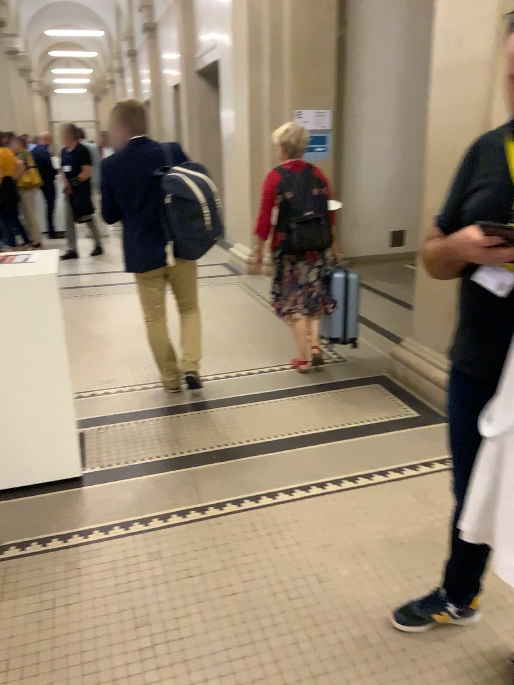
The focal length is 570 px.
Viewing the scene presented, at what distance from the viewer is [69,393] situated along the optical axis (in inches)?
101

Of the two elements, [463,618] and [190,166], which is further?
[190,166]

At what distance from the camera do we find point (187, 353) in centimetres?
354

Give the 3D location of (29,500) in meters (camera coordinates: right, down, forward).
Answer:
(-1.01, 0.70, 2.51)

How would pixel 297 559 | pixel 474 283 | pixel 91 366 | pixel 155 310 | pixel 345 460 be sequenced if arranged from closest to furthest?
pixel 474 283
pixel 297 559
pixel 345 460
pixel 155 310
pixel 91 366

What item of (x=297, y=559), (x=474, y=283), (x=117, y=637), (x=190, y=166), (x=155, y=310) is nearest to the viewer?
(x=474, y=283)

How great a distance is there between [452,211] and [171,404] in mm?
2332

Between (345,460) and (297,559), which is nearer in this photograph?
(297,559)

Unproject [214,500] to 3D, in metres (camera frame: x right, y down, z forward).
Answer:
(-0.19, 0.71, 2.53)

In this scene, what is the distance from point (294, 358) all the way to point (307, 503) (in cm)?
162

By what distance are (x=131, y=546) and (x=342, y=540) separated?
2.74 ft

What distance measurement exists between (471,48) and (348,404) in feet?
6.58

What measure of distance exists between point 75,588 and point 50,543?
317mm

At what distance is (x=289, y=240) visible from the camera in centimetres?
347

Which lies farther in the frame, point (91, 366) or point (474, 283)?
point (91, 366)

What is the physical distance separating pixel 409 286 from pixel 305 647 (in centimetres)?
320

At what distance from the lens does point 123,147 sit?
10.4 ft

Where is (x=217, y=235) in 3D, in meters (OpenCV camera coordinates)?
(-0.23, -0.59, 3.20)

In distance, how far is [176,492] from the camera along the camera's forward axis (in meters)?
2.59

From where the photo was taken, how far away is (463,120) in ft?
9.71

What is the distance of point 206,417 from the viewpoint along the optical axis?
3295 mm

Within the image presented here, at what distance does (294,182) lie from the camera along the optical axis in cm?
344

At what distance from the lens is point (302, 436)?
307cm
